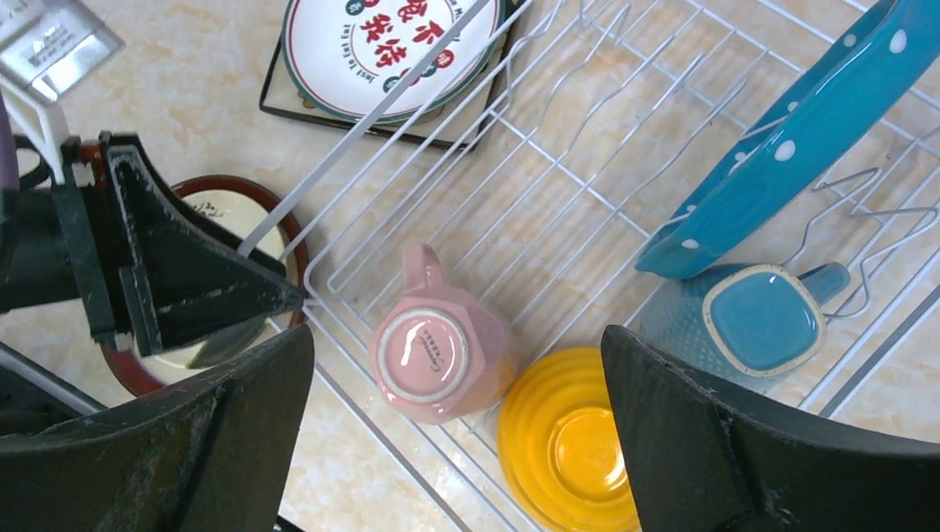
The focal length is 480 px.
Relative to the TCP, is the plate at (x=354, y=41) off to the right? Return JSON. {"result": false}
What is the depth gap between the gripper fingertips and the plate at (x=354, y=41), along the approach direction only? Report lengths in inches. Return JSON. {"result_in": 14.0}
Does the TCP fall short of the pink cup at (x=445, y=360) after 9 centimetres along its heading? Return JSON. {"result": false}
